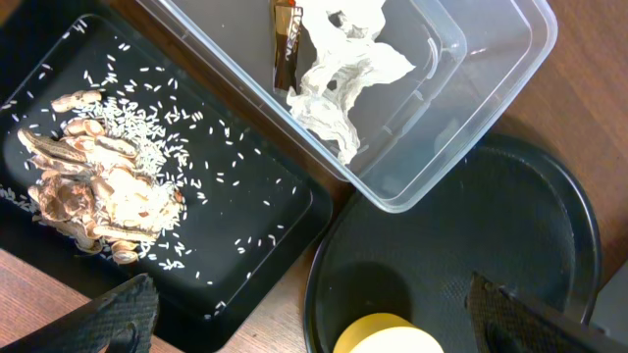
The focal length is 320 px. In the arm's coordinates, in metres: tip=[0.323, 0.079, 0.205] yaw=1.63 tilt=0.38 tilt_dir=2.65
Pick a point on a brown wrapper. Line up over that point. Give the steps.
Brown wrapper: pixel (288, 45)
Where the gripper would land: (268, 183)
Gap right in the picture: about 0.014 m
Gap up in the picture: about 0.115 m
Picture right, in the arm's axes = (cos(yaw), sin(yaw)) = (cos(1.63), sin(1.63)) = (-0.059, 0.998)
Picture up, in the arm's axes = (-sin(yaw), cos(yaw)) = (-0.998, -0.059)
Move = gap right * picture right + gap up * picture up = 0.014 * (-0.059, 0.998) + 0.115 * (-0.998, -0.059) = (-0.116, 0.007) m
New position = tip + move = (0.323, 0.079) + (-0.116, 0.007) = (0.207, 0.086) m
Length of the move = sqrt((-0.116)^2 + 0.007^2) = 0.116 m
Lined up to begin with (within 0.02 m)? 0.116 >= 0.02, so no
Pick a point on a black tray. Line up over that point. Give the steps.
Black tray: pixel (500, 224)
Where the gripper would land: (268, 183)
Gap right in the picture: about 0.266 m
Gap up in the picture: about -0.055 m
Picture right, in the arm's axes = (cos(yaw), sin(yaw)) = (cos(1.63), sin(1.63)) = (-0.059, 0.998)
Picture up, in the arm's axes = (-sin(yaw), cos(yaw)) = (-0.998, -0.059)
Move = gap right * picture right + gap up * picture up = 0.266 * (-0.059, 0.998) + (-0.055) * (-0.998, -0.059) = (0.039, 0.269) m
New position = tip + move = (0.323, 0.079) + (0.039, 0.269) = (0.362, 0.348) m
Length of the move = sqrt(0.039^2 + 0.269^2) = 0.272 m
Lined up to begin with (within 0.02 m)? 0.272 >= 0.02, so no
